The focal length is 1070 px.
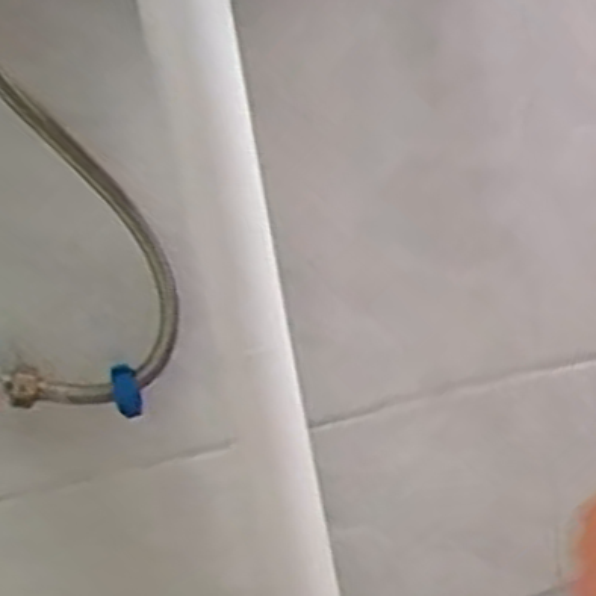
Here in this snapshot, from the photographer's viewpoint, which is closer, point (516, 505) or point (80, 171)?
point (80, 171)

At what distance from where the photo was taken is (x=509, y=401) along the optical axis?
2.496ft

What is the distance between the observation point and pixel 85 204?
2.155 feet

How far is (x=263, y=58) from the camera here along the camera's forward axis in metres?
0.655

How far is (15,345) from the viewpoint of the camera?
667 mm

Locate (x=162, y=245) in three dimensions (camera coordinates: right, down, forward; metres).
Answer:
(-0.083, -0.031, 0.674)

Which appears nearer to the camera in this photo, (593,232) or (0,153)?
(0,153)

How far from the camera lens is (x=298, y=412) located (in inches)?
28.73

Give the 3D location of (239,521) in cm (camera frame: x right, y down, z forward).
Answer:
(-4.1, 15.7, 74.7)

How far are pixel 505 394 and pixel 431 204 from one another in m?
0.150

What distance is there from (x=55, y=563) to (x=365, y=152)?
343 millimetres

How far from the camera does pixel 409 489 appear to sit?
2.480 ft

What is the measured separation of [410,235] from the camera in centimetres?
72.0

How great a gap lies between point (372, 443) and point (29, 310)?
0.800 feet

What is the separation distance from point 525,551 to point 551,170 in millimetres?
288

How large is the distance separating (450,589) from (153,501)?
234mm

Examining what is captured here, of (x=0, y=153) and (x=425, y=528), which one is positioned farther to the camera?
(x=425, y=528)

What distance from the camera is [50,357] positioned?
0.674m

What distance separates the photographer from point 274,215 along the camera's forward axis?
0.677 metres

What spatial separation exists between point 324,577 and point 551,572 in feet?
0.591

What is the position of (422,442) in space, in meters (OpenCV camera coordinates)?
(0.089, 0.103, 0.750)
